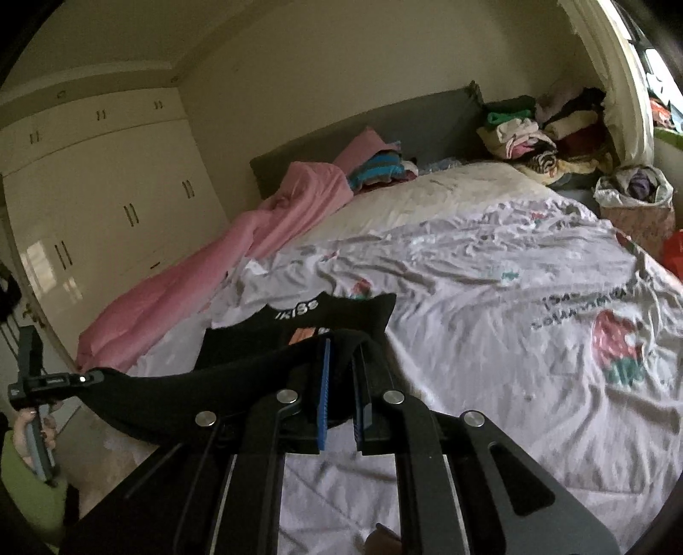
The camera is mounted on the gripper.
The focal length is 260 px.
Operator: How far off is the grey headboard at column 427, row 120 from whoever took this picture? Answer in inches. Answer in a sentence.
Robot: From where the picture was taken, the grey headboard at column 427, row 120 is about 65.4 in away.
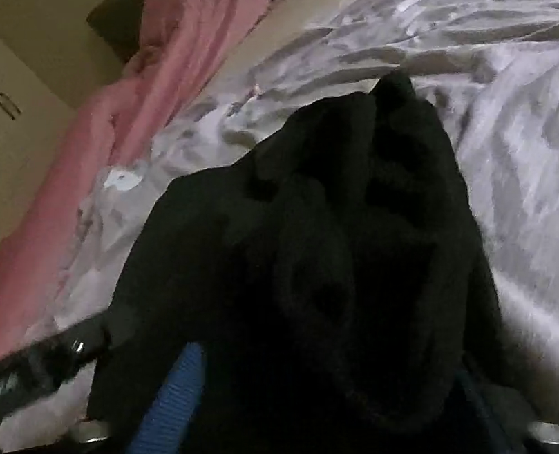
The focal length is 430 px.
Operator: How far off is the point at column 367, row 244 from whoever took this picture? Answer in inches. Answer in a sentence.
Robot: From where the picture was taken, the point at column 367, row 244 is about 5.6 in away.
